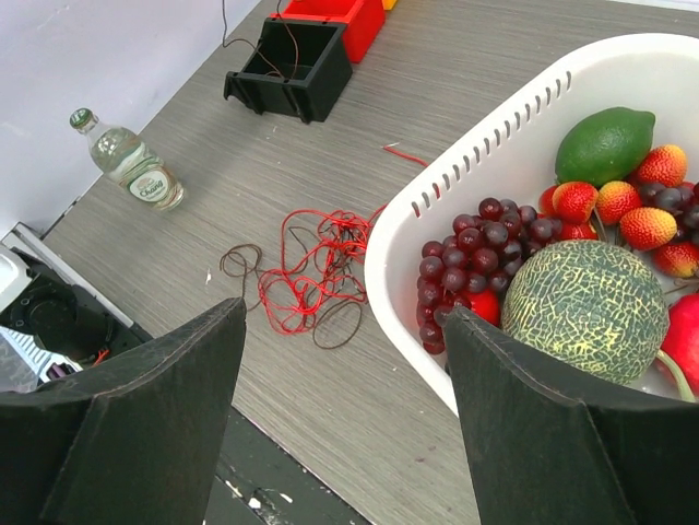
If the box drawn around the small bottle at (120, 153) is expanded until it covers the netted melon too, which vertical edge of the box stays where it was, the left or right one? Answer in JSON.
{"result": "left"}
Would a robot that believes the small bottle at (120, 153) is further left than the netted melon in this view be mistaken? Answer in JSON.
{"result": "no"}
When a scanner sweeps this picture from top to bottom, does it reach the small bottle at (120, 153) earlier than the netted melon? Answer in JSON.
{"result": "yes"}
If the two were slid sideways, each keeping its distance from the camera, until they overlapped in the picture, which of the small bottle at (120, 153) or the netted melon would be partly hidden? Answer in JSON.
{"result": "the small bottle"}
